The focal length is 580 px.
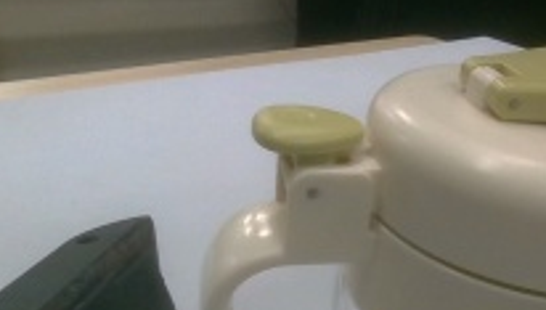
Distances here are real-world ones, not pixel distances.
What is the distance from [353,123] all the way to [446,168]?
2.1cm

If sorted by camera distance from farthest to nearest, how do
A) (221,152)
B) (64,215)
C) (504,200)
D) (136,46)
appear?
1. (136,46)
2. (221,152)
3. (64,215)
4. (504,200)

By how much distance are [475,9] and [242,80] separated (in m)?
0.744

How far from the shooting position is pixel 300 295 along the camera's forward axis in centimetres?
23.7

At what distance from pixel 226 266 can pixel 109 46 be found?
5.201 ft

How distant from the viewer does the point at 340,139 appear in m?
0.108

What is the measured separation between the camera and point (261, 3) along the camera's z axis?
1.844m

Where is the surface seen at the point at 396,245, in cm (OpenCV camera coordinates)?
(2.4, 1.7, 10.7)

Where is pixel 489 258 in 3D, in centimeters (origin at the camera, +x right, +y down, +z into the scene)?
(3.7, 1.8, 9.5)

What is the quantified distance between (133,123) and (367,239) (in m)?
0.306

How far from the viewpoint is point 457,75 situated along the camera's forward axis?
0.427 feet

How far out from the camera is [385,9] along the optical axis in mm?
1321

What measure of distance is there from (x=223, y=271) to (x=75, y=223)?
0.183m

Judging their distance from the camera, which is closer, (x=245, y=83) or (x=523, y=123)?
(x=523, y=123)

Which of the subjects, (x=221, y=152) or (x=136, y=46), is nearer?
(x=221, y=152)

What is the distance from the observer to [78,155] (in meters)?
0.348

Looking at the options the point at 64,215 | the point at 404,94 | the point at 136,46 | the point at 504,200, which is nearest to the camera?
the point at 504,200

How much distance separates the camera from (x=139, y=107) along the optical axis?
0.424 metres

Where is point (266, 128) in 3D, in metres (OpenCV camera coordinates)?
(-0.001, -0.005, 0.107)

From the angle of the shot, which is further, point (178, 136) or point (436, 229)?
point (178, 136)

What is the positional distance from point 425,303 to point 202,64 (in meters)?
0.517

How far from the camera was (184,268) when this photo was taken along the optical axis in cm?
25.1

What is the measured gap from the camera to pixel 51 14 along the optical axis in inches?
59.40
